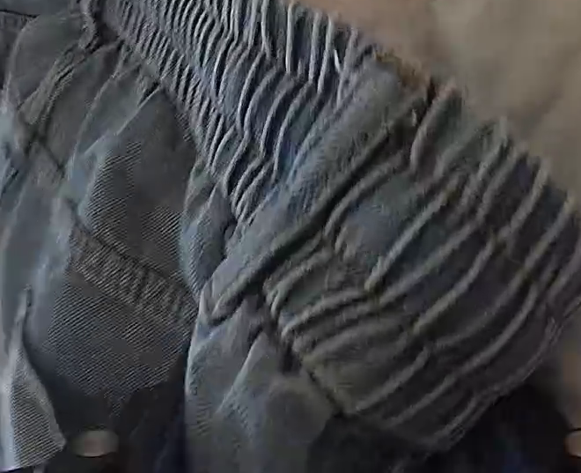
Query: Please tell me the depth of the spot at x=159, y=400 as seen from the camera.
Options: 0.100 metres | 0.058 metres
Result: 0.100 metres
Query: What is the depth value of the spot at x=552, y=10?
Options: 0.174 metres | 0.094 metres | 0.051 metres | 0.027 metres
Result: 0.094 metres
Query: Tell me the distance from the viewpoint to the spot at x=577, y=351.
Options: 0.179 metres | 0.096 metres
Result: 0.096 metres
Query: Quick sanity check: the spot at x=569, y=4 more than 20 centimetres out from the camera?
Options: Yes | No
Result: No
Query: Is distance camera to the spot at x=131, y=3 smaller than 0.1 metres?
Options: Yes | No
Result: No
